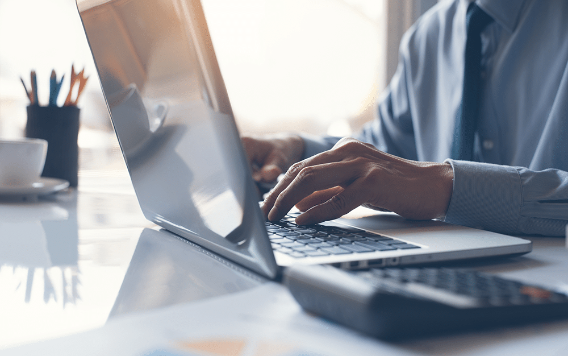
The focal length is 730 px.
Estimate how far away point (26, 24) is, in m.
1.253
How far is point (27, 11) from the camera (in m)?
1.253
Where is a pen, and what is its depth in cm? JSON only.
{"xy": [53, 88], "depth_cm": 99.7}
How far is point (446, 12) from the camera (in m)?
1.121
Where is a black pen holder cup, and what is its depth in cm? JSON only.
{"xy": [57, 139], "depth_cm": 101.3}
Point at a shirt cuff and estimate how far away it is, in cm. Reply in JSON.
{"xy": [485, 196], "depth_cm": 64.6}
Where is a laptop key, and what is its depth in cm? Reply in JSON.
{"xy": [356, 248], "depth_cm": 51.2}
